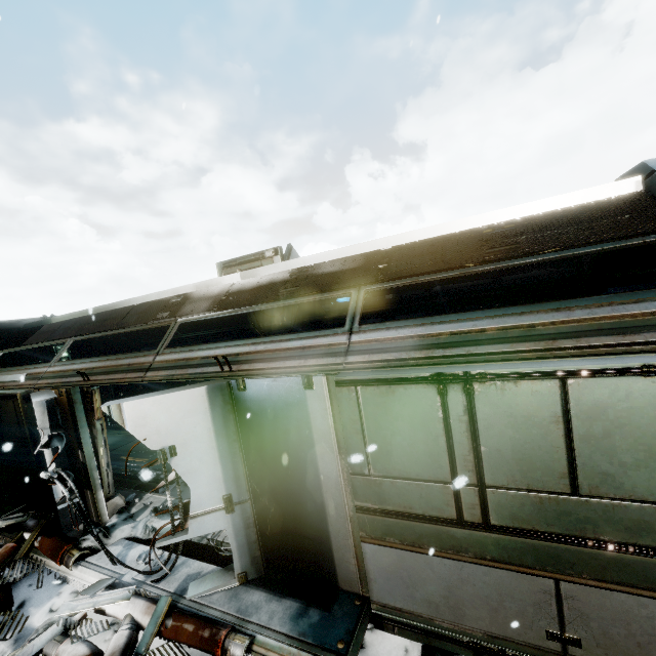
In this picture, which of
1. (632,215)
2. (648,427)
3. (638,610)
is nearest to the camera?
(648,427)

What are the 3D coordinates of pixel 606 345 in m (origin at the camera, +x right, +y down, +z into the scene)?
(2.30, 0.15, 2.71)

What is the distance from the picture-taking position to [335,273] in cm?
601

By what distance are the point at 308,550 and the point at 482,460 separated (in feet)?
8.57

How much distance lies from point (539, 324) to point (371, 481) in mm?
2272

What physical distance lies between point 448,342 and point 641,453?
163cm

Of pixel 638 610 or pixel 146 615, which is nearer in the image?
pixel 638 610

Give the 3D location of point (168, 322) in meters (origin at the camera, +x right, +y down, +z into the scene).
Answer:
(-2.98, -0.11, 6.14)

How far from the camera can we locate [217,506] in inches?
167

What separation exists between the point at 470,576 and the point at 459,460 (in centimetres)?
117

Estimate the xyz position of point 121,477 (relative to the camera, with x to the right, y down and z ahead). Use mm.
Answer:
(-5839, 4217, 9273)

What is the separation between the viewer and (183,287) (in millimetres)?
8578

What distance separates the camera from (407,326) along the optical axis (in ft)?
12.1

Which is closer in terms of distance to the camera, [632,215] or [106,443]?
[632,215]

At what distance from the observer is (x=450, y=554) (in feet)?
10.5

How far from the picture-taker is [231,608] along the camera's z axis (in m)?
4.02

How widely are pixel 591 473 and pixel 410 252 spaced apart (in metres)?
3.85

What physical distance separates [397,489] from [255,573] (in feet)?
8.39

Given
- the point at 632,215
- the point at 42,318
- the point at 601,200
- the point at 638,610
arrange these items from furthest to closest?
the point at 42,318
the point at 601,200
the point at 632,215
the point at 638,610

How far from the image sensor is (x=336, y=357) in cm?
387

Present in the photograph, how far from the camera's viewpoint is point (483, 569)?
10.1 feet

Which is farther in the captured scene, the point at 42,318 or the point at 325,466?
the point at 42,318

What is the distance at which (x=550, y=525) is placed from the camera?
2.78 metres
